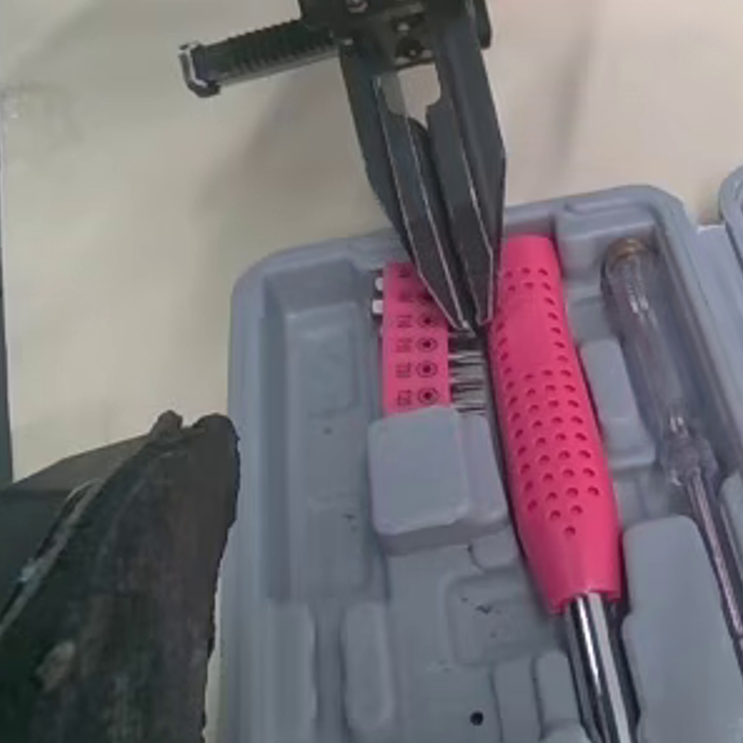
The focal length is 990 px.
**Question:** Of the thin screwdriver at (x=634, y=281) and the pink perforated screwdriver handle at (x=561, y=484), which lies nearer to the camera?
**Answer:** the pink perforated screwdriver handle

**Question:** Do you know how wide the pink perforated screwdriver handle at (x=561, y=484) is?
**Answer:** about 2.1 cm

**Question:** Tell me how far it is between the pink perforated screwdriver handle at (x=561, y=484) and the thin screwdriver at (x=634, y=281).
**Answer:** about 6.3 cm

